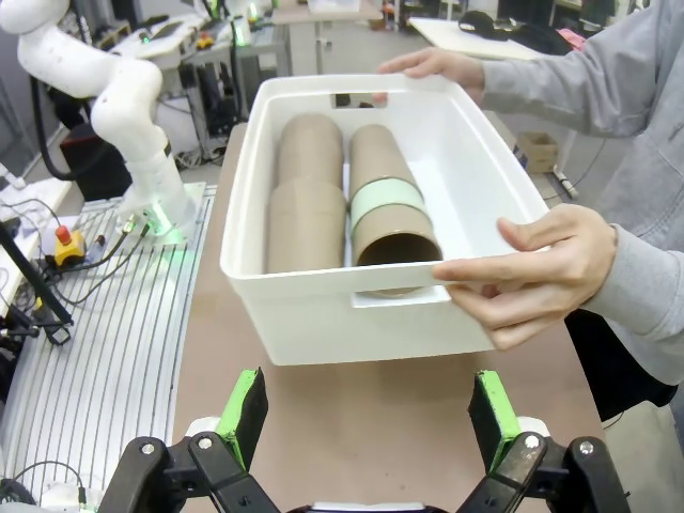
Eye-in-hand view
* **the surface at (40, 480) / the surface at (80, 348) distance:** 30.9 centimetres.
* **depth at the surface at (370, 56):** 405.6 centimetres.
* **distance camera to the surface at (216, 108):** 252.8 centimetres.
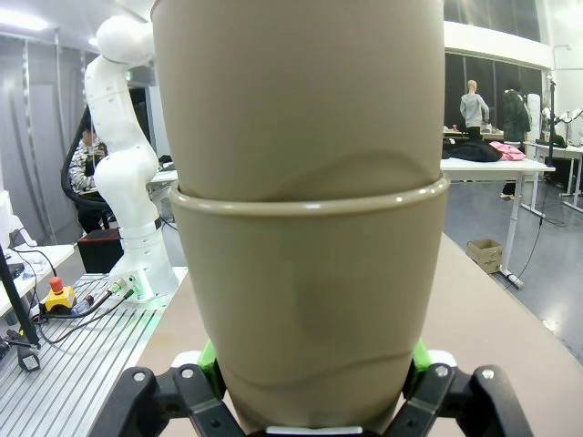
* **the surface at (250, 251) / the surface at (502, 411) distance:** 7.8 centimetres.
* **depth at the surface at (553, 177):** 429.0 centimetres.
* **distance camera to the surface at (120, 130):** 70.8 centimetres.
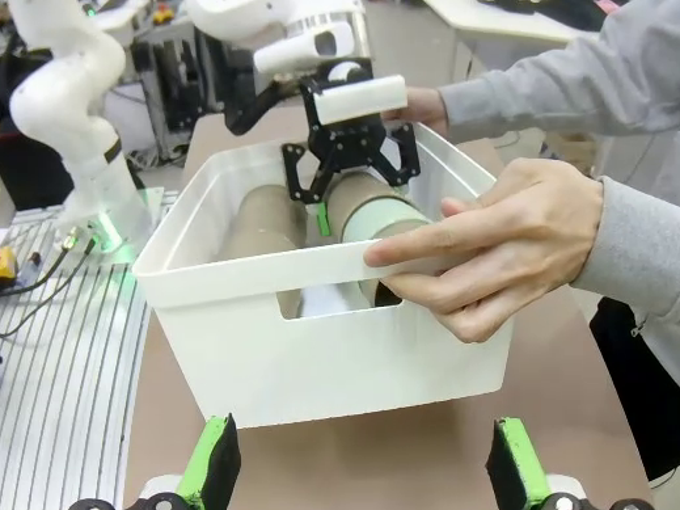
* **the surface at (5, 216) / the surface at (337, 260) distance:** 264.3 centimetres.
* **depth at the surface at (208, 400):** 35.7 centimetres.
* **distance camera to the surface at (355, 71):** 37.3 centimetres.
